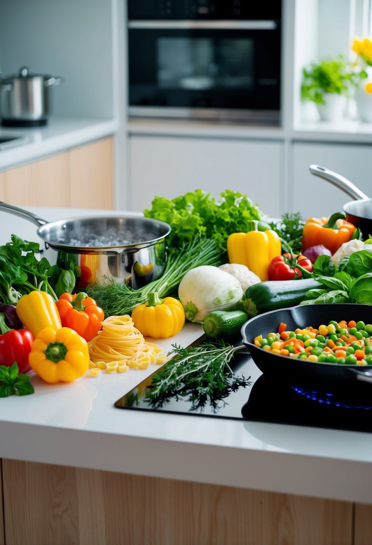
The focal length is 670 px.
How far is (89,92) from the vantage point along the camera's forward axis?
3754 mm

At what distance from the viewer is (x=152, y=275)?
53.4 inches

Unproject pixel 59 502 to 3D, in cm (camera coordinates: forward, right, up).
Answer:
(95, -18, -32)

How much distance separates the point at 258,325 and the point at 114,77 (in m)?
2.95

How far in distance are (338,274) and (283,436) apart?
477mm

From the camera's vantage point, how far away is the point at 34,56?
380 centimetres

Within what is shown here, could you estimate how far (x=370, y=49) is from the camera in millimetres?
3438

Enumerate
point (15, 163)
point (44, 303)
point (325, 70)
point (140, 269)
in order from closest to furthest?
point (44, 303) < point (140, 269) < point (15, 163) < point (325, 70)

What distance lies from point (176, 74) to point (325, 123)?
85 centimetres

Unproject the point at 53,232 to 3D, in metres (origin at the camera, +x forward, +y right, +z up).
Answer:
(1.42, -0.28, 0.08)

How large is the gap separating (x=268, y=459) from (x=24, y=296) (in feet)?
1.65

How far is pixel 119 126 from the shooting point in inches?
146

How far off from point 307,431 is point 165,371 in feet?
0.78

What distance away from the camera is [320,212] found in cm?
343

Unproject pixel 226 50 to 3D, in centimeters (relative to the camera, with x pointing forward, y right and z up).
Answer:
(355, 22, 117)

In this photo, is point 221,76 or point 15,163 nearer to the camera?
point 15,163

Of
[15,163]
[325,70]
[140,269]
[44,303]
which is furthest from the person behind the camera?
[325,70]

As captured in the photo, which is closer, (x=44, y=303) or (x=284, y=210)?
(x=44, y=303)

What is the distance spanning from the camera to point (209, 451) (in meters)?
0.83

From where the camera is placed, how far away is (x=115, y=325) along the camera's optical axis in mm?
1110

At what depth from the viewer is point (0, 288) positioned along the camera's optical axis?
115 cm

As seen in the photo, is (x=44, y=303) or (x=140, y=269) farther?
(x=140, y=269)

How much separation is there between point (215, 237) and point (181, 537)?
767 mm
